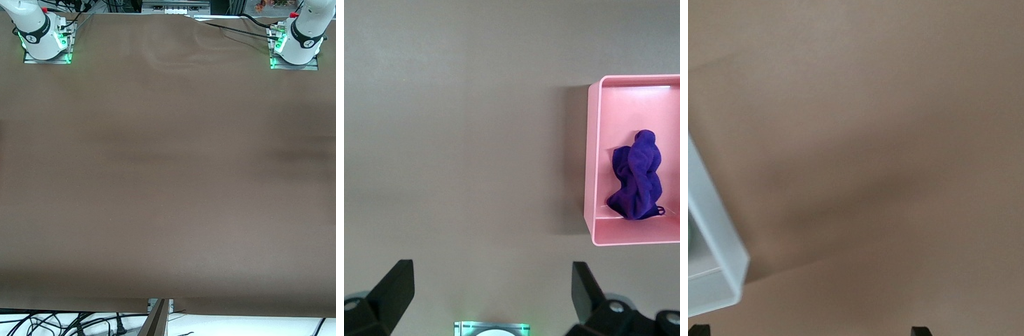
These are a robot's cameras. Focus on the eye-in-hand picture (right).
Query: What's the approach-axis offset to the bin at pixel (700, 184) from the fingertips?
[A] 0.148 m
[B] 0.313 m
Result: [B]
Query: Where is the bin at pixel (700, 184) left-right relative to the gripper fingers, and how far?
[A] right: 0.176 m
[B] left: 0.176 m
Result: [B]
Query: To aim straight at the bin at pixel (700, 184), how far up or down in the gripper's own frame should the gripper travel?
[A] up: 0.063 m
[B] down: 0.063 m
Result: [A]
